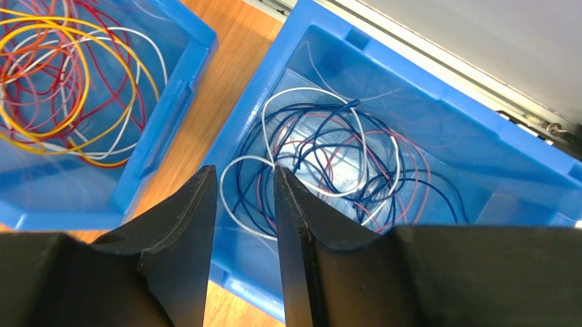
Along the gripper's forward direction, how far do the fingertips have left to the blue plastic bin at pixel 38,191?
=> 2.1 centimetres
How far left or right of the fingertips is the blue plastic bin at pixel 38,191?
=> 12.5 centimetres to the left
